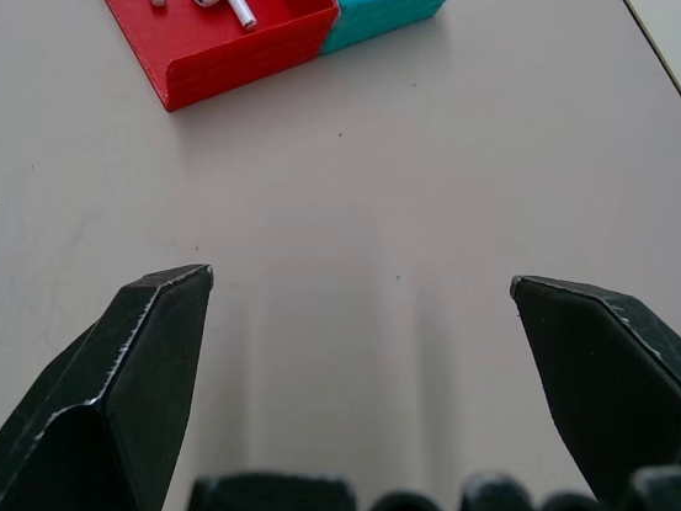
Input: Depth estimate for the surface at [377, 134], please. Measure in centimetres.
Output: About 21.7 centimeters.
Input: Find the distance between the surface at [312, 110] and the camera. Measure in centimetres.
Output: That's 21.1 centimeters.
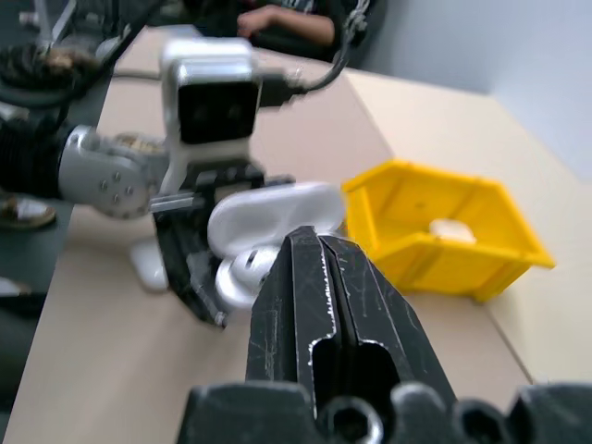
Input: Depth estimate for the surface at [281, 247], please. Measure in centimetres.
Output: About 8.1 centimeters.
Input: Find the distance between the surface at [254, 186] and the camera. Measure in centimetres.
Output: That's 19.7 centimeters.
